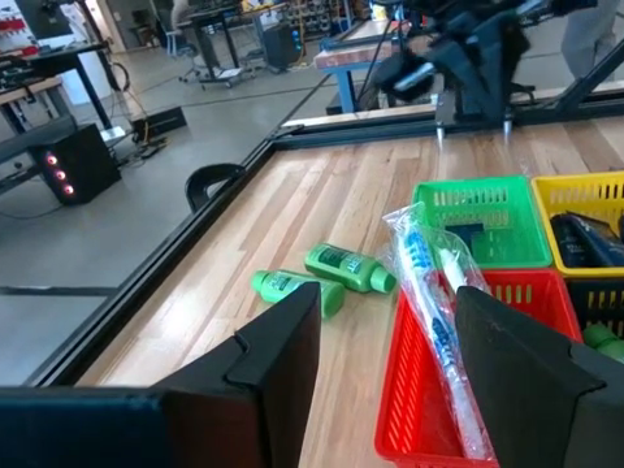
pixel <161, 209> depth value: 3.06 m
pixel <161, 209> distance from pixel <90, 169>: 0.97 m
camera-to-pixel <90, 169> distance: 3.58 m
